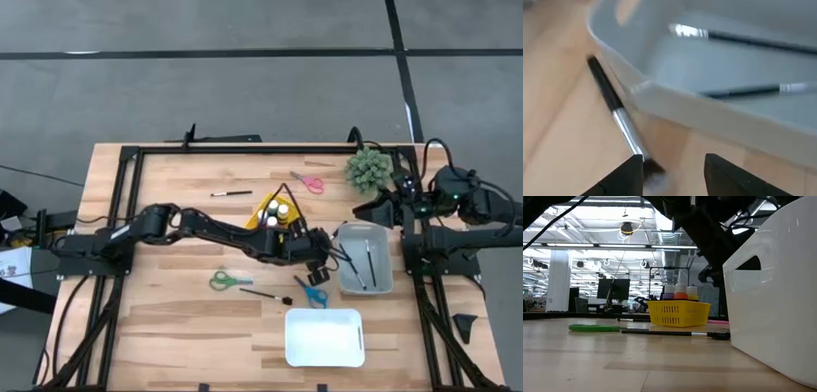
Q1. How far should the fingers shift up or down, in the wrist frame, to be in line with the brush at <615, 109> (cm)? Format: JSON Positive means up.
A1. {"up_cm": 0.2}

Q2. How far must the arm move sideways so the gripper is aligned with the brush at <615, 109> (cm)? Format: JSON Positive means right.
A2. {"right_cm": -4.4}

Q3. find the forward offset of the brush at <615, 109> from the fingertips along the tool axis
(Unit: cm) Format: JSON
A3. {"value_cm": 8.8}

